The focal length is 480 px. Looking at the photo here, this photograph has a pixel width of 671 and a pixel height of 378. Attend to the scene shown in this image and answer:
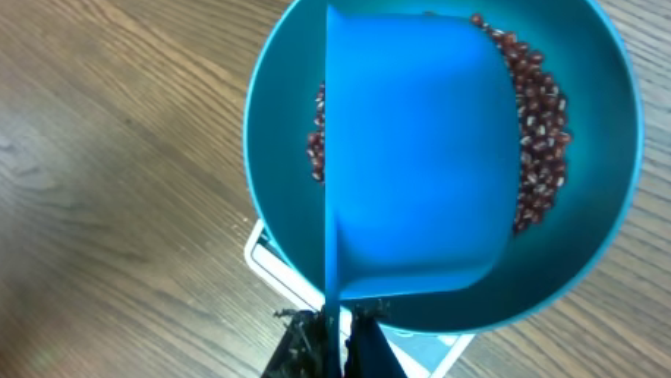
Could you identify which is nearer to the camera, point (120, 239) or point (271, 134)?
point (271, 134)

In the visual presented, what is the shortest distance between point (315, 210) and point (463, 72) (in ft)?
0.543

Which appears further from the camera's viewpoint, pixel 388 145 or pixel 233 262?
pixel 233 262

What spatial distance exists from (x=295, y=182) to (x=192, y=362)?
0.208 metres

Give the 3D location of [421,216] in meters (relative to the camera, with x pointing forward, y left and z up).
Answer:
(0.095, -0.017, -0.005)

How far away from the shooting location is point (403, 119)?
0.309ft

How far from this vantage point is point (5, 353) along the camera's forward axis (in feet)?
1.522

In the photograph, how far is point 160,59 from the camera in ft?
1.206

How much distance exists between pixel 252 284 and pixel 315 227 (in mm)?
123

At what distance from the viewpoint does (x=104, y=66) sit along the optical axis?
39.0cm

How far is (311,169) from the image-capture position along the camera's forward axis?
10.37 inches

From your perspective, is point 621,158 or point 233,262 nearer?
point 621,158

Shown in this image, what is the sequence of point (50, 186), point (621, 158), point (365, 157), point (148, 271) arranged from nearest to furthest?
point (365, 157) < point (621, 158) < point (148, 271) < point (50, 186)

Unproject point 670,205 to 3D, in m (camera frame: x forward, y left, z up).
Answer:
(0.249, -0.180, -0.009)

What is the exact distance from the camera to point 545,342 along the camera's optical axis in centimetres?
27.9

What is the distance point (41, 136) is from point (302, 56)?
0.307m

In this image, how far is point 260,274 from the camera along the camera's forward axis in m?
0.333

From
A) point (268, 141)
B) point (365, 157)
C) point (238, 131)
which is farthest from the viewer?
point (238, 131)

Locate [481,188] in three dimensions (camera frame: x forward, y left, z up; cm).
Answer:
(9.8, -3.0, 0.0)

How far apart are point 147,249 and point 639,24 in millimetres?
372

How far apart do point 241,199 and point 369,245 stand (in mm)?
267

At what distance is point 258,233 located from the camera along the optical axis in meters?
0.327

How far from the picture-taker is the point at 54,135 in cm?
41.7
